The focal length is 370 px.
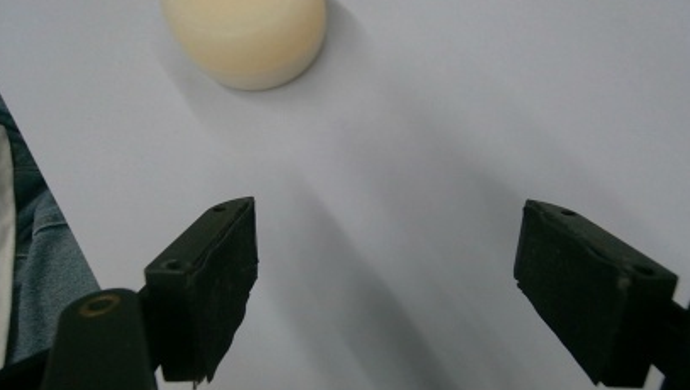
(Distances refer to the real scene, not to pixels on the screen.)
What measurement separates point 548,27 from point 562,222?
126 mm

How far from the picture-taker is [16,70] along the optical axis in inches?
7.07

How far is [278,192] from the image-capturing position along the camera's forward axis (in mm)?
150

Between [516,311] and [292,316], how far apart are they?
3.18 inches

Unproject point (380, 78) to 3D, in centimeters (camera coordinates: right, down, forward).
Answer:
(1.6, -5.1, 16.2)

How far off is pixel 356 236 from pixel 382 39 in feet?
0.301

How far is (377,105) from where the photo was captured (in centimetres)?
15.8

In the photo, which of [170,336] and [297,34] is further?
[297,34]

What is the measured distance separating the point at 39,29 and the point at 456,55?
207mm

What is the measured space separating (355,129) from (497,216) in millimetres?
67

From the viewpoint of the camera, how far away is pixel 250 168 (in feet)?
0.506

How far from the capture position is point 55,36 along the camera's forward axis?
18.4cm

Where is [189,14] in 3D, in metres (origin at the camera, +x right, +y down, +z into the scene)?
(-0.058, -0.067, 0.136)

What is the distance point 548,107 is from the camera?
153 millimetres

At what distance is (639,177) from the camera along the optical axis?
0.464 feet

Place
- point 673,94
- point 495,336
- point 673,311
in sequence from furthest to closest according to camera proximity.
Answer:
1. point 673,94
2. point 495,336
3. point 673,311

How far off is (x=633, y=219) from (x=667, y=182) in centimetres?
2.2

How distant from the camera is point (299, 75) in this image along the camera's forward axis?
166 mm

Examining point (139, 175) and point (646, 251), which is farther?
point (139, 175)

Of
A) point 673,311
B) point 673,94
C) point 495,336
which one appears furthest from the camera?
point 673,94

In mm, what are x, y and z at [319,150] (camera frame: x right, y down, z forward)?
(-11, -19, 154)

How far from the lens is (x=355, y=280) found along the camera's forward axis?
0.138m

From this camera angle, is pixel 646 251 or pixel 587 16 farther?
pixel 587 16
